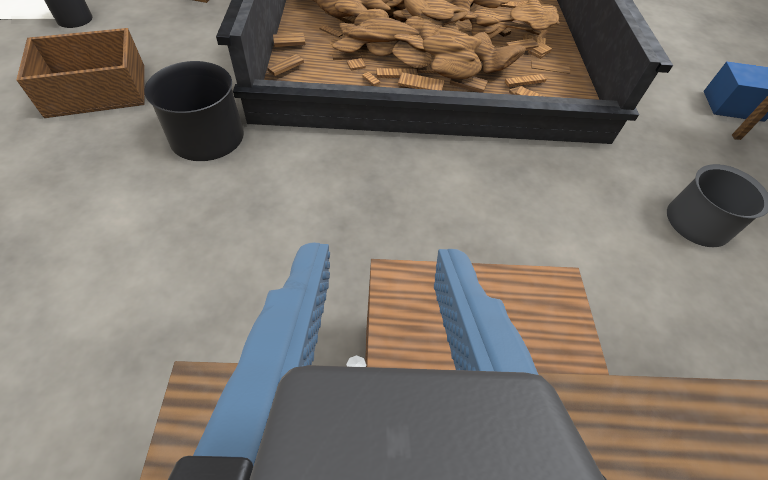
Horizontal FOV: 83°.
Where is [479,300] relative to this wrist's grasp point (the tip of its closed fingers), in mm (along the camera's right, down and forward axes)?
(29, 8, -40)

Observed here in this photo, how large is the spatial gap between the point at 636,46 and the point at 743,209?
2.598ft

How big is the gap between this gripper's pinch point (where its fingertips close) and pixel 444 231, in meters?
1.568

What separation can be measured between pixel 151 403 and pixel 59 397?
0.882 ft

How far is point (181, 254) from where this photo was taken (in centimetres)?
158.6

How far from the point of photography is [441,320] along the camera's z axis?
103.9cm

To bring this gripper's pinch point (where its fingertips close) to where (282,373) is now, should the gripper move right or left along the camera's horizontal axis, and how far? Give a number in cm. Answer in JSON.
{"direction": "left", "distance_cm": 2.2}

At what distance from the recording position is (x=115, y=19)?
2.428 meters

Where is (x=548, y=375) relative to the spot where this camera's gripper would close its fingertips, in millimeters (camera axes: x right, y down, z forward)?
(238, 186, 460)

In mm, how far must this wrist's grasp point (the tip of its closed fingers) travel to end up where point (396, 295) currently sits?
911

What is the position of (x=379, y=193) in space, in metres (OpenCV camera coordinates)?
(-0.019, -0.193, 1.811)

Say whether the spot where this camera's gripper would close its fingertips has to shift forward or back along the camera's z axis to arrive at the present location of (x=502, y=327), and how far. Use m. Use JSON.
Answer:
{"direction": "back", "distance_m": 0.052}

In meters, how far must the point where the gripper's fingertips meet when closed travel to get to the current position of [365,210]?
1.593

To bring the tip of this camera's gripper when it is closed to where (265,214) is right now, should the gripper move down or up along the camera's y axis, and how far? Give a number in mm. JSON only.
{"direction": "up", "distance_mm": 110}

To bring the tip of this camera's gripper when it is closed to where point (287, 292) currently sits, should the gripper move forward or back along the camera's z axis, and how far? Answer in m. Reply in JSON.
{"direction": "back", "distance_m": 0.042}

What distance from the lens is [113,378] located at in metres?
1.323

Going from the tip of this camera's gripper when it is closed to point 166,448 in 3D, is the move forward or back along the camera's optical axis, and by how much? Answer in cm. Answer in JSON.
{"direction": "forward", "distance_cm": 37.7}

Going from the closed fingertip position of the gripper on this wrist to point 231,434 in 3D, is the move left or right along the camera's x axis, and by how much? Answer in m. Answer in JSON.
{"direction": "left", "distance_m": 0.027}

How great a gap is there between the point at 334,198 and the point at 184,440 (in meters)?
1.301

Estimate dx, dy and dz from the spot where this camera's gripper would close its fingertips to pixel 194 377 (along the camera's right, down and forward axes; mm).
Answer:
(-259, 179, 429)
